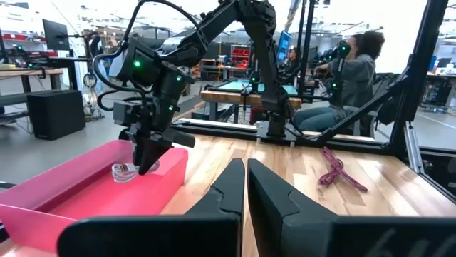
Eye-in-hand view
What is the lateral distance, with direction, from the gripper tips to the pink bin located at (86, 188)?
left: 28.4 cm
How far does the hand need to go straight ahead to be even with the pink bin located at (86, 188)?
roughly 27.5 cm
